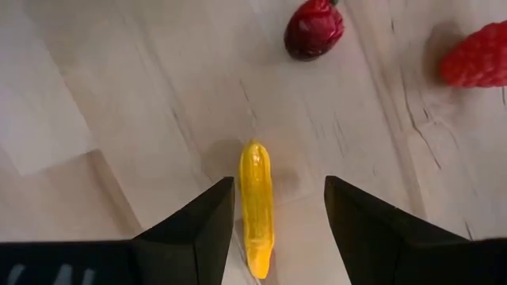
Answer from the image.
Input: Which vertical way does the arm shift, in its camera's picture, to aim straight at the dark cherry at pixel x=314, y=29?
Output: up
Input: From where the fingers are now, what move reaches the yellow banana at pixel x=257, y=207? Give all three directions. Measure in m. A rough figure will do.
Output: 0.01 m left, then 0.01 m down, then 0.00 m back
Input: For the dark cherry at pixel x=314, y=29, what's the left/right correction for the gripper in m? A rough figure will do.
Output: 0.01 m right
